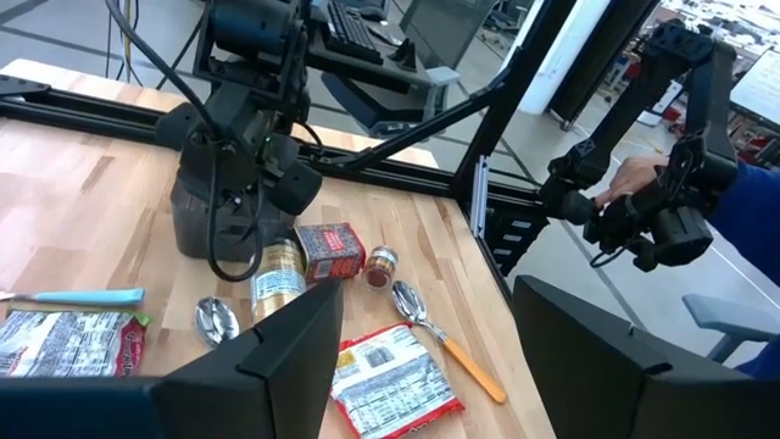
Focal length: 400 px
- the small jar at x=380, y=261 sideways distance from gripper: 28 mm to the left
- TCP to the small jar at x=380, y=261 along tool axis: 375 mm
